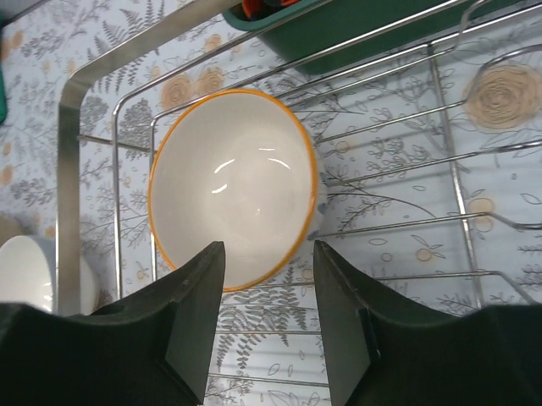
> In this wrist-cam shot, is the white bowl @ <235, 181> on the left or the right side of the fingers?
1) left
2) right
1
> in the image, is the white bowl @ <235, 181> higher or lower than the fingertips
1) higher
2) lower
1
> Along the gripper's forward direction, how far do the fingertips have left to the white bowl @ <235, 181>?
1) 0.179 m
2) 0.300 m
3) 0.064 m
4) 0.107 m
3
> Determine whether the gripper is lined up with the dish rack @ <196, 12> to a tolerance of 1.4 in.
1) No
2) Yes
1
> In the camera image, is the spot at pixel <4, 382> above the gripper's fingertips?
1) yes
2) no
2
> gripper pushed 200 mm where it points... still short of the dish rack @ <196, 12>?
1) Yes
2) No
2
